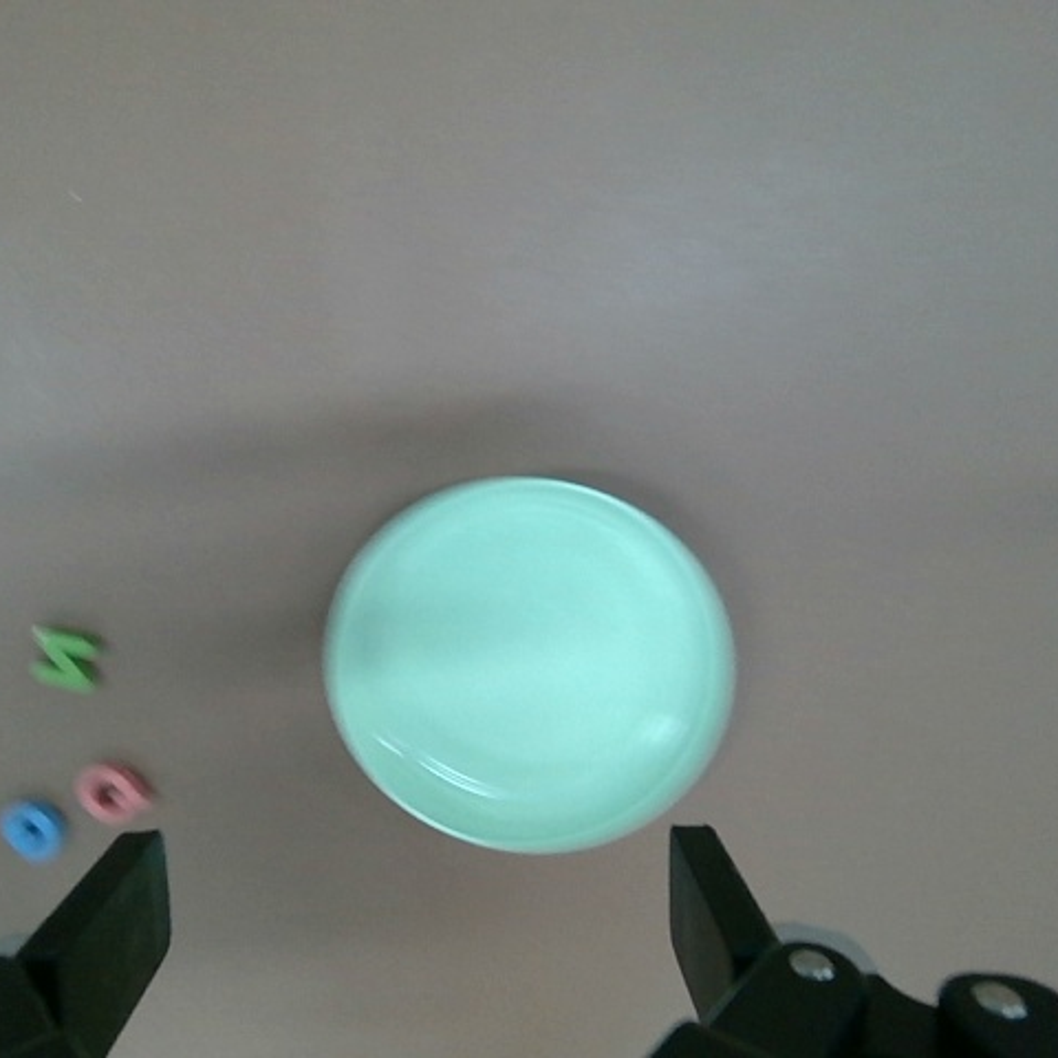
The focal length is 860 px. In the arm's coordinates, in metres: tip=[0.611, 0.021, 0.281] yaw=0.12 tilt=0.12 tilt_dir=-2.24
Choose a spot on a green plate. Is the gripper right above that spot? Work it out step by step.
Green plate: at (530, 660)
Spot straight below the gripper: (494, 539)
Offset right in the image ≈ 0.018 m
Offset up in the image ≈ -0.065 m
Image right, in the arm's axes = (cos(yaw), sin(yaw)) = (cos(0.12), sin(0.12)) = (0.993, 0.120)
Image up, in the arm's axes = (-sin(yaw), cos(yaw)) = (-0.120, 0.993)
Move = offset right * image right + offset up * image up = 0.018 * (0.993, 0.120) + (-0.065) * (-0.120, 0.993) = (0.026, -0.062) m
Target = tip + move = (0.611, 0.021) + (0.026, -0.062) = (0.637, -0.041) m
Length of the move = sqrt(0.026^2 + (-0.062)^2) = 0.067 m
Lined up (within 0.02 m)? 0.067 >= 0.02, so no
